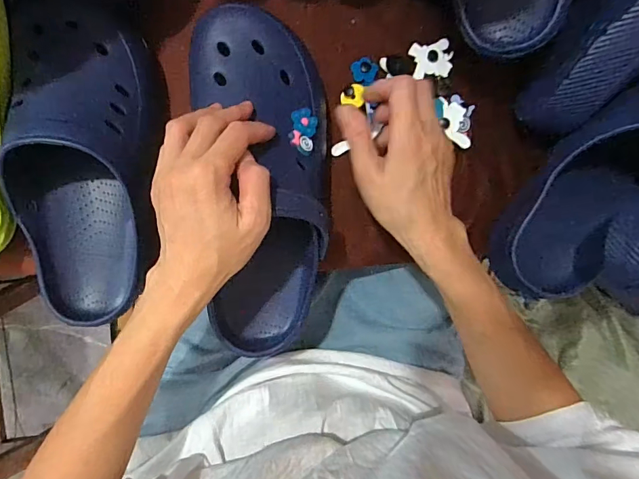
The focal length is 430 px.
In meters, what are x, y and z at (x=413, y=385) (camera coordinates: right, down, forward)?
(0.099, 0.160, 0.500)

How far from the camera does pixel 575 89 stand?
375 mm

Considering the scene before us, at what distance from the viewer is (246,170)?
0.284m

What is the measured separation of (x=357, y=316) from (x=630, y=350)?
78.0 cm

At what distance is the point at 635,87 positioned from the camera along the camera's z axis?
389 mm

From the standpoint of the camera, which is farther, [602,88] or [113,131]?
[602,88]

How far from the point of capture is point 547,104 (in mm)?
388

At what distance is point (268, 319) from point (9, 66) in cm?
31.2

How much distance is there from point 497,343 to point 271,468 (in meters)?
0.200

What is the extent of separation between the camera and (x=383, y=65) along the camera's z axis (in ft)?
1.379

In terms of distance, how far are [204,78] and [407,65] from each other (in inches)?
7.96

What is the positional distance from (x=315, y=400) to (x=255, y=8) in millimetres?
362

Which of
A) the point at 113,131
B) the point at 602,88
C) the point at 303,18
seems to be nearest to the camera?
the point at 113,131

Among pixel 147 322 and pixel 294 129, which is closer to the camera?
pixel 147 322

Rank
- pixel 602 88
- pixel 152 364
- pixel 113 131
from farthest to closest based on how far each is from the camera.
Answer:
pixel 602 88 → pixel 113 131 → pixel 152 364

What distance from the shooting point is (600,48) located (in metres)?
0.352

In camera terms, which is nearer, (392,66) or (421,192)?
(421,192)

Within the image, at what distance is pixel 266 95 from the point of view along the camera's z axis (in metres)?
0.351

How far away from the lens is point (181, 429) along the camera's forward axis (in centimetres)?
42.3

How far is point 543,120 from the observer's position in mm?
397

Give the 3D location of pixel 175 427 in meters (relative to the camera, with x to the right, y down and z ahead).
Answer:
(-0.147, 0.187, 0.426)

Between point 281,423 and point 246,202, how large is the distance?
0.237 metres

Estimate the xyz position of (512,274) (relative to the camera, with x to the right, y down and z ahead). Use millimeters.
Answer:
(173, 30, 418)
